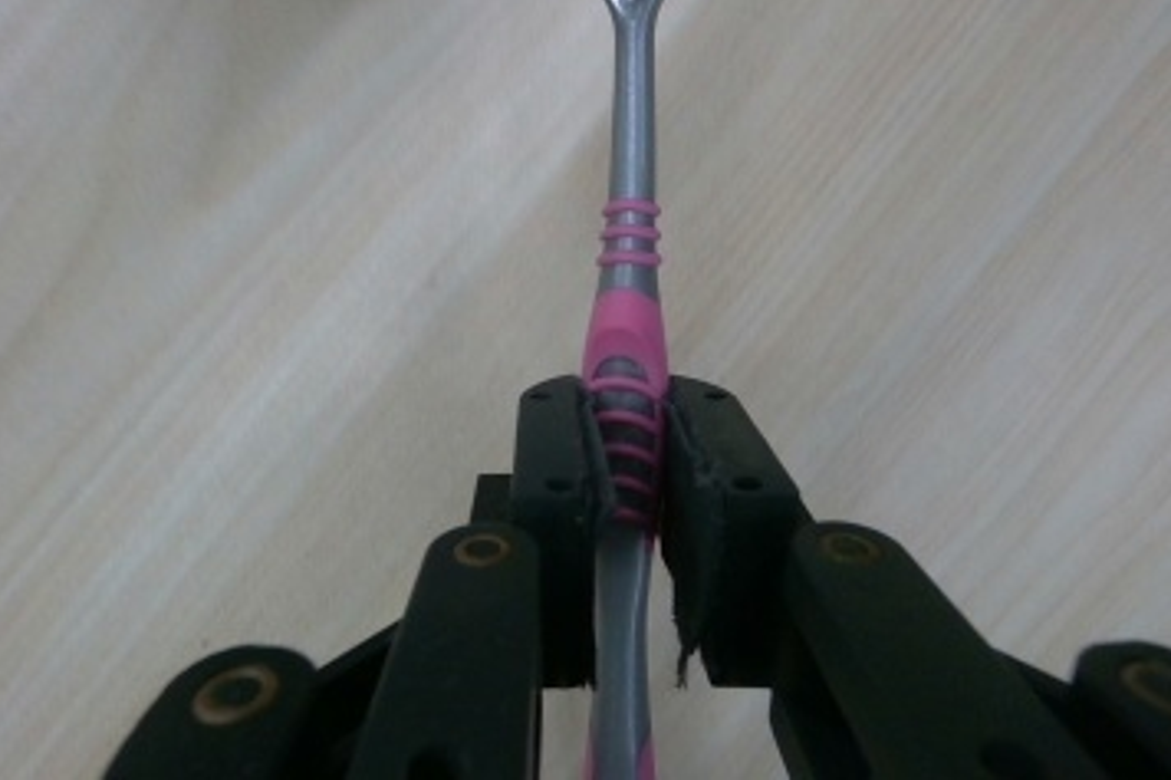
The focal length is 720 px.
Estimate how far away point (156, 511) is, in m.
0.15
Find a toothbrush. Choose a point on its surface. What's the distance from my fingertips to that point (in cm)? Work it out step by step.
Where the fingertips would meet: at (626, 432), depth ≈ 11.4 cm
Toothbrush: at (626, 347), depth ≈ 9.8 cm
Forward = object depth − fingertip depth = 9.8 − 11.4 = -1.6 cm
Right of the fingertips ≈ -0.1 cm
Down from the fingertips ≈ -1.3 cm
Distance = √(forward² + right² + down²) = √((-1.6)² + (-0.1)² + (-1.3)²) = 2.1 cm
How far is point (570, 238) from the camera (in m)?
0.15
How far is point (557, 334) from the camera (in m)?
0.15
